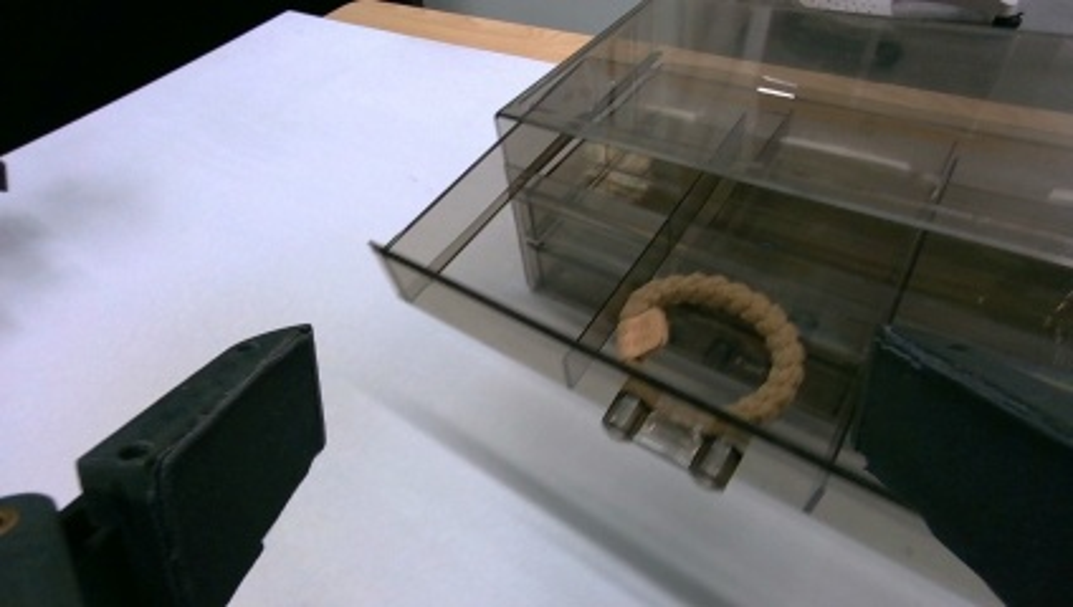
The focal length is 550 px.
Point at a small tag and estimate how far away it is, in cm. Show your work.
Pixel: (641, 330)
Edges: (635, 316), (650, 354)
Size in pixels = √((650 − 635)² + (354 − 316)²) = 41 px
Actual size ≈ 1.3 cm
Distance from the camera = focal length × actual size / size in pixels = 550 × 1.3 / 41 = 17.4 cm
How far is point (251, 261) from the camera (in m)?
0.339
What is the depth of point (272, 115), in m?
0.466
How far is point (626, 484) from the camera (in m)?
0.218
